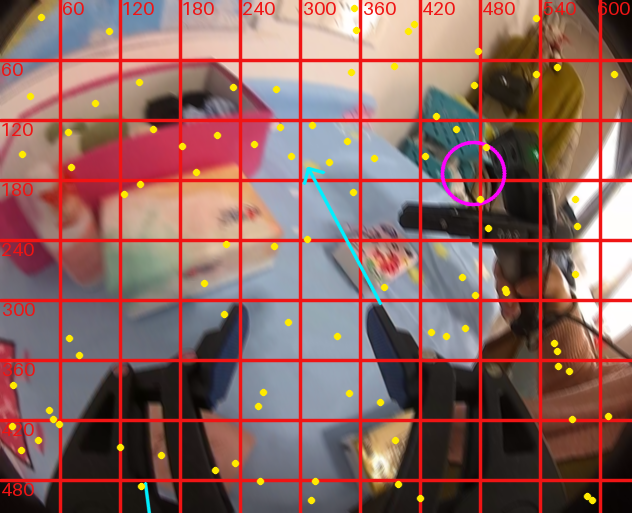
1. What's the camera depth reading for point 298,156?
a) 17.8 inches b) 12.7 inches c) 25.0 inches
b)
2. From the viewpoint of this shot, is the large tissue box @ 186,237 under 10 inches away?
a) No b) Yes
b)
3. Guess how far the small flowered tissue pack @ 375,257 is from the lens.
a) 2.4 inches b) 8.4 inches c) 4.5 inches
b)
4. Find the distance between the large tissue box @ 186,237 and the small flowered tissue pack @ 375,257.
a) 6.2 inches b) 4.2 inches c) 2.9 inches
a)
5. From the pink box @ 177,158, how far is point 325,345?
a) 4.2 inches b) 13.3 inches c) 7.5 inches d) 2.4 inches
c)
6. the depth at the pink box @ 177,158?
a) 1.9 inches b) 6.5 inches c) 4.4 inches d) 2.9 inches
b)
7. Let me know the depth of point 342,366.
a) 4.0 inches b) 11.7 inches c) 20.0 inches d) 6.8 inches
d)
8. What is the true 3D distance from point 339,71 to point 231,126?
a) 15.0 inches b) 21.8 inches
a)
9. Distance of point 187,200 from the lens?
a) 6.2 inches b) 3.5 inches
a)
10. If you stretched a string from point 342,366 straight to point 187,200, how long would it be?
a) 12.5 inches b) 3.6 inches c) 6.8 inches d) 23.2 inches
c)
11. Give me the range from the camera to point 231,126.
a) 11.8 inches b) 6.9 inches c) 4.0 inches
b)
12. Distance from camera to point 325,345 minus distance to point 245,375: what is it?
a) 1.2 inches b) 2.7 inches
a)
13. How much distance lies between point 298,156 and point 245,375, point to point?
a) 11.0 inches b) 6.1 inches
a)
